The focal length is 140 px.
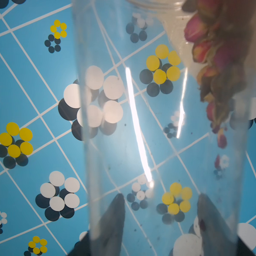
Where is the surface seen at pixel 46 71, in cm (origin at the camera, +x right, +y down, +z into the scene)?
(-18.7, -12.8, 38.3)

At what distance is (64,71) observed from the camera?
374mm

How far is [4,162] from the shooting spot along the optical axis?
0.461 m

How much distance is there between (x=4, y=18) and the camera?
376mm

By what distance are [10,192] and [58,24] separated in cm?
43.1

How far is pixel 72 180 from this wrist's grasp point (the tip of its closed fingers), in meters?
0.383

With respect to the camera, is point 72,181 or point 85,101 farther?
point 72,181

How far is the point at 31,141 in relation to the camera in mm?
431

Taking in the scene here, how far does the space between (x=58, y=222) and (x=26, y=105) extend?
308mm

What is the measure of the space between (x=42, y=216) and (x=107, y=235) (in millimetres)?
489

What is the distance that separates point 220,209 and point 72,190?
0.400m

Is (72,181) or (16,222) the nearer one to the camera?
(72,181)

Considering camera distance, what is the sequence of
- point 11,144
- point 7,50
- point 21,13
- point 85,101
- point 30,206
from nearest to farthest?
point 85,101 < point 21,13 < point 7,50 < point 11,144 < point 30,206

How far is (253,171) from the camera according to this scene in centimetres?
31.8

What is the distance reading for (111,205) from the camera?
0.315 feet

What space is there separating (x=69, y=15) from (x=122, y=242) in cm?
42.9

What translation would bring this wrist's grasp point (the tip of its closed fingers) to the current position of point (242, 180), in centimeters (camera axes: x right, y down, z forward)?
(27.4, 8.4, 23.0)

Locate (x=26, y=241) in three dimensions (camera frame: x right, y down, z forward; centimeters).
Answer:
(-27.8, 30.4, 50.1)

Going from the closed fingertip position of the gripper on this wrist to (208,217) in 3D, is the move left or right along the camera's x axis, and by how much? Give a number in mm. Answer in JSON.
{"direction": "right", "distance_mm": 22}

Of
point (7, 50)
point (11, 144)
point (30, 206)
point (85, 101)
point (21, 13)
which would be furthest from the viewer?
point (30, 206)

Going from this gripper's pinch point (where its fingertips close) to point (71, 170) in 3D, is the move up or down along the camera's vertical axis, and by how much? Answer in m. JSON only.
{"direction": "down", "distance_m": 0.059}

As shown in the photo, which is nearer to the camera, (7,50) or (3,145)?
(7,50)

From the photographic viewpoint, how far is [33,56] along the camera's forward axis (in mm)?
381

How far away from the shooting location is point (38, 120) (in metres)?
0.414

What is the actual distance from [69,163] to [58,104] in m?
0.147

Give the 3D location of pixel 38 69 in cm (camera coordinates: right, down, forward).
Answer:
(-20.6, -13.0, 38.6)

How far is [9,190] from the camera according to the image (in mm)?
478
